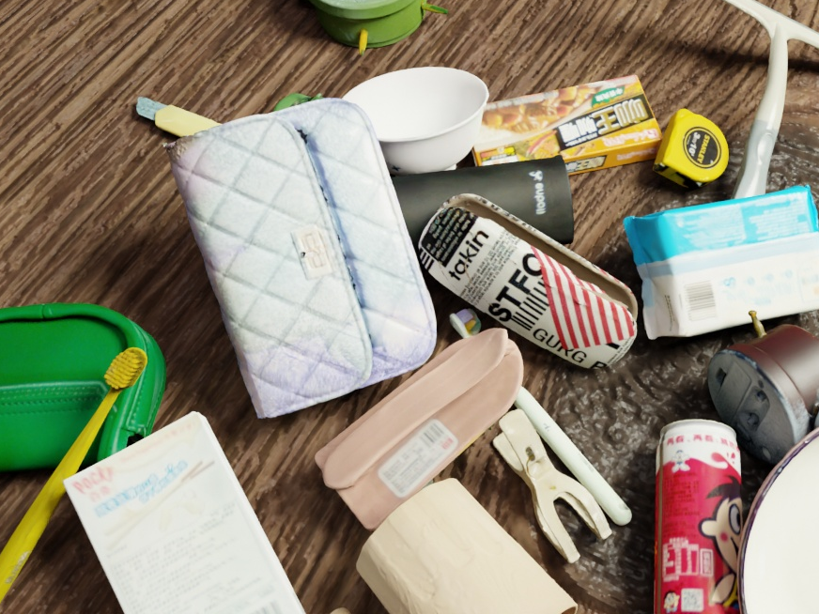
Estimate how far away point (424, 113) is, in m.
0.651
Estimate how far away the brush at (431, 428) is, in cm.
54.9
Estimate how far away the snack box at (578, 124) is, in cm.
71.8
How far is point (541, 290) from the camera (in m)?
0.573
